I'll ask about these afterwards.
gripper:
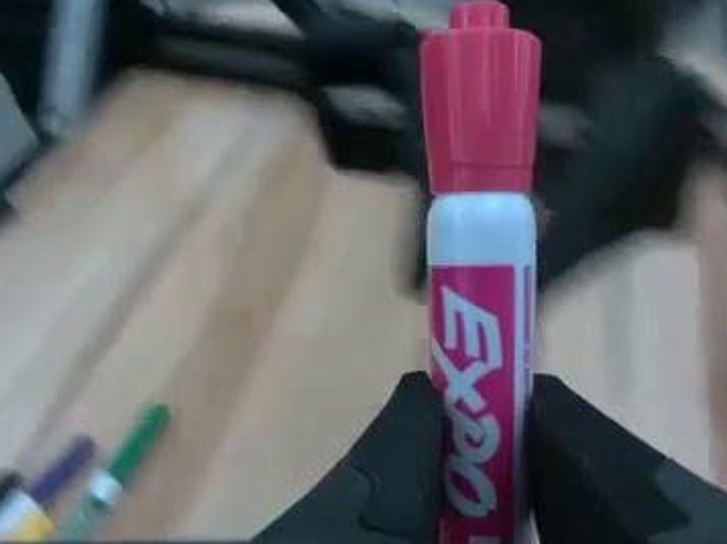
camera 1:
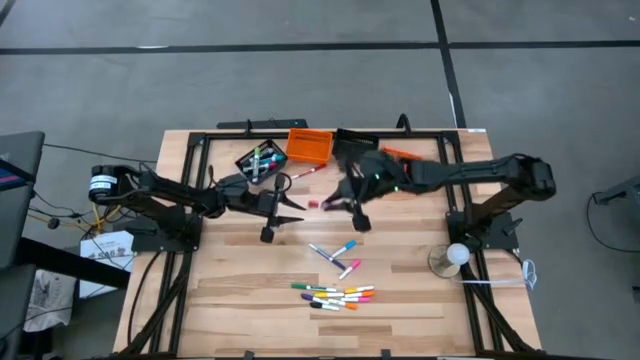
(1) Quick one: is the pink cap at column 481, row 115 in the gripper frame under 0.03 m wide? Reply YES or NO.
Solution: YES
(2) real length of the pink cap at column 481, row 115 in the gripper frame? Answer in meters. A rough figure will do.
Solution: 0.03
